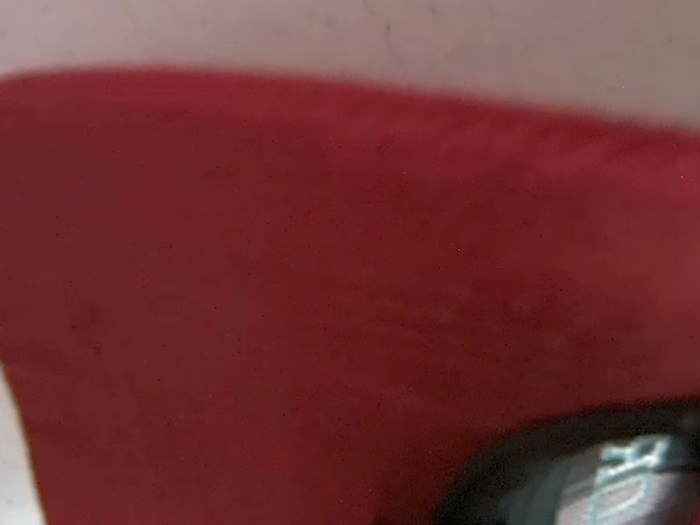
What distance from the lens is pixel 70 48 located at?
0.290 ft

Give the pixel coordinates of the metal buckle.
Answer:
[605, 500]

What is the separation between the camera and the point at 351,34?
0.085m

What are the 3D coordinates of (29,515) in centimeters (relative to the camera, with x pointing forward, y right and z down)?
(12.5, -5.8, 4.4)

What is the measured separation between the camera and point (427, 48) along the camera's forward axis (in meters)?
0.085

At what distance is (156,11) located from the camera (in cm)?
8.5

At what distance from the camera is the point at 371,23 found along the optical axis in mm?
84

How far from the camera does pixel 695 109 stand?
88 millimetres

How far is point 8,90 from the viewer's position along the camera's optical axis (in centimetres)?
9.0

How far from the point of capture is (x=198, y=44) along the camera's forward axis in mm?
87
